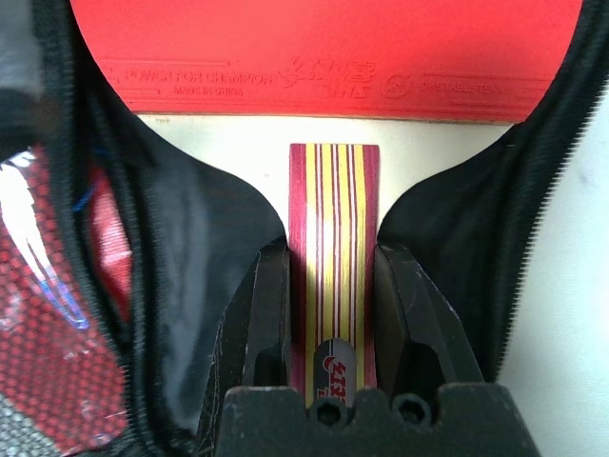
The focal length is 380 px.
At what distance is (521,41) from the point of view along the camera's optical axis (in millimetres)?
105

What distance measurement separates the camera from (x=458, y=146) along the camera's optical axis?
0.385 feet

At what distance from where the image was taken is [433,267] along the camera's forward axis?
13.9 cm

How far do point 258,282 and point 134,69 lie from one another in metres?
0.070

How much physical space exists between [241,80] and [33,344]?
12.6 centimetres

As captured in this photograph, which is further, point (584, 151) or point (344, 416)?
point (584, 151)

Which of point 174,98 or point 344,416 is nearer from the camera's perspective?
point 344,416

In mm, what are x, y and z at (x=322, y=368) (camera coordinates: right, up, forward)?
(7, -45, 119)

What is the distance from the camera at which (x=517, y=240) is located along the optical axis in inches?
5.53

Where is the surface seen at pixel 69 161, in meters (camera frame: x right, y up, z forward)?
(-0.084, 0.024, 0.136)

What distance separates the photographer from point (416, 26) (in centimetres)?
10.3

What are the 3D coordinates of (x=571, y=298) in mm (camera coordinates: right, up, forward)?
(102, -26, 139)

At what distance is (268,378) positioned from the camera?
0.079 metres

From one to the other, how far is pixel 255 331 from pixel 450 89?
89mm

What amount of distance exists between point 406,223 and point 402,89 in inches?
1.84

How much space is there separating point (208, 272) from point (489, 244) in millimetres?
107

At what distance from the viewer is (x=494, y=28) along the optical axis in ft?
0.340

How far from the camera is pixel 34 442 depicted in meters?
0.143

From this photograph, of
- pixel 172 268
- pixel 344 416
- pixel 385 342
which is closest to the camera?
pixel 344 416

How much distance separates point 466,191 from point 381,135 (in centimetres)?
4.3

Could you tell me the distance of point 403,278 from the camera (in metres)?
0.102

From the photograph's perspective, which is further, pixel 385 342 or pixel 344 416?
pixel 385 342

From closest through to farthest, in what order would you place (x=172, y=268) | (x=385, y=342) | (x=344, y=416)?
(x=344, y=416), (x=385, y=342), (x=172, y=268)
